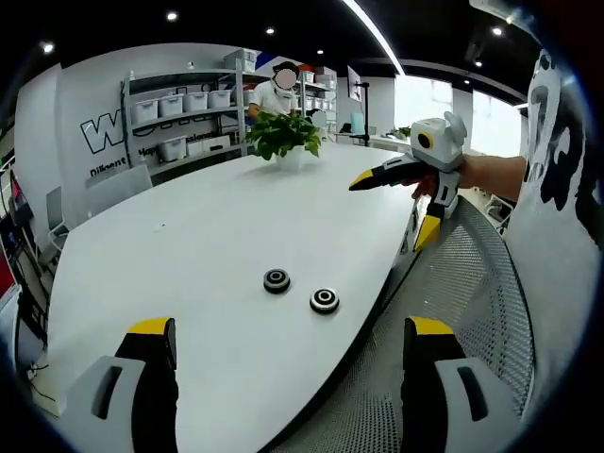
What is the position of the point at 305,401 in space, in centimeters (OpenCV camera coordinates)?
(0.8, 19.5, 16.6)

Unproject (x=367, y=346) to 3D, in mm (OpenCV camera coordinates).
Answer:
(101, 169, 244)

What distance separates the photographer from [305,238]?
45.0cm

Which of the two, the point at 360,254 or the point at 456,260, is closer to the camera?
the point at 456,260

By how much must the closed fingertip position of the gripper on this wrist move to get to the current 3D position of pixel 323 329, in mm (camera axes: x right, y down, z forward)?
(32, 80, 139)

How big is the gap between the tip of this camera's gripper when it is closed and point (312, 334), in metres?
0.158

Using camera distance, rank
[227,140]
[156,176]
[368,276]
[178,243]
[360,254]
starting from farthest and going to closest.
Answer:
1. [227,140]
2. [156,176]
3. [178,243]
4. [360,254]
5. [368,276]

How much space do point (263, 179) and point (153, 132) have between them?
2277 mm

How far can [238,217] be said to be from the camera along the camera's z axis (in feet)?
1.799

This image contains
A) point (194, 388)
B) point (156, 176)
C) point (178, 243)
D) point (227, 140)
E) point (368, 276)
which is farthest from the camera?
point (227, 140)

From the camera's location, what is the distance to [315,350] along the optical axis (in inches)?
8.91

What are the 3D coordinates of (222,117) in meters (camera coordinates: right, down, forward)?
(-1.156, -1.723, 2.545)

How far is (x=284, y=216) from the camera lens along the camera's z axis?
0.544m

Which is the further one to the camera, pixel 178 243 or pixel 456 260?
pixel 178 243

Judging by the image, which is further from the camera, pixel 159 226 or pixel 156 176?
pixel 156 176

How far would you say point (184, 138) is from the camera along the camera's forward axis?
194.8cm

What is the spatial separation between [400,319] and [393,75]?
5988 mm

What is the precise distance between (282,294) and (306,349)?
105 millimetres

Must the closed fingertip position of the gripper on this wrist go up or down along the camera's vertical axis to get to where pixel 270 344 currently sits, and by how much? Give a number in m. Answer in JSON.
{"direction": "down", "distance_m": 0.094}

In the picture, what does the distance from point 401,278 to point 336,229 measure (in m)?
0.202

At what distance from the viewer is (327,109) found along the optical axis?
3850 mm

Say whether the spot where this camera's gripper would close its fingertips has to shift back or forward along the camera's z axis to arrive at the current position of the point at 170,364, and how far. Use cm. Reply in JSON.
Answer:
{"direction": "back", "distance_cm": 5.7}

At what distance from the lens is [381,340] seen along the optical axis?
24.0 cm

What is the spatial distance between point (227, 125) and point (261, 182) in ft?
8.253

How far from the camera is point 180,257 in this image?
0.399 meters

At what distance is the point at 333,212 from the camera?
55.7 centimetres

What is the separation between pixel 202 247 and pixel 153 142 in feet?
8.356
